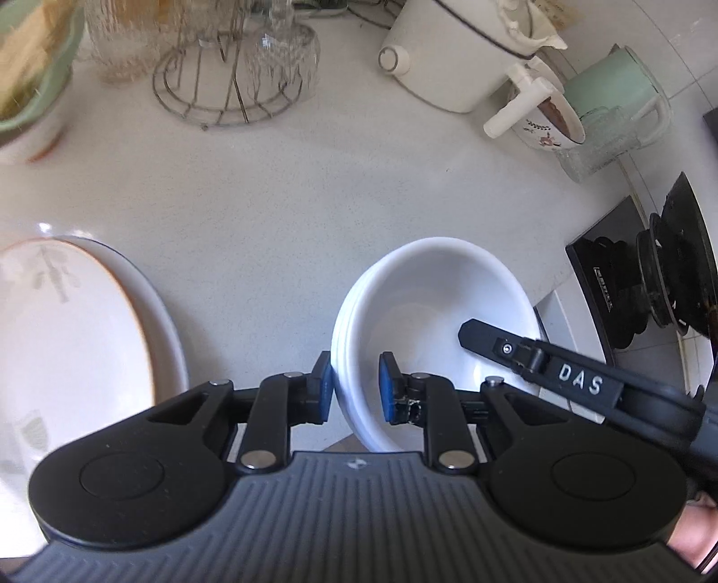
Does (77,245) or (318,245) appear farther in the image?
(318,245)

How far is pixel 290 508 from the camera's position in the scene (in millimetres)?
46

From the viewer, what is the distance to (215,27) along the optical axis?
24.9 centimetres

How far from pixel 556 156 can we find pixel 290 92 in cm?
45.9

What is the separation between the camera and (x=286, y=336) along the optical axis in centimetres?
24.9

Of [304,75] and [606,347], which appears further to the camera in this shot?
[606,347]

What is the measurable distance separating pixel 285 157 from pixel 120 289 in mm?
188

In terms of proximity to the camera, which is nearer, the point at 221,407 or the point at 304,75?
the point at 221,407

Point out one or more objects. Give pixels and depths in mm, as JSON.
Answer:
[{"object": "pale speckled stone countertop", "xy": [278, 188], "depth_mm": 279}]

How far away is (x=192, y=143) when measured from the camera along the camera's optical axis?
0.26 metres

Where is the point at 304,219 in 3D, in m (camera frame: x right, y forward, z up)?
(-0.047, 0.280, 0.052)

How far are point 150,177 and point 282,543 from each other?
28.9 centimetres

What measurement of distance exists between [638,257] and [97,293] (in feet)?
2.44

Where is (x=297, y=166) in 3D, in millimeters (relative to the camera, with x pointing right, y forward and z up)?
(-57, 292, 105)

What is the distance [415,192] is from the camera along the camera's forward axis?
1.101 feet

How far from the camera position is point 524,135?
1.426 feet

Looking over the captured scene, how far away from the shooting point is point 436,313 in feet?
0.66

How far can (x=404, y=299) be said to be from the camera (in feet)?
0.63
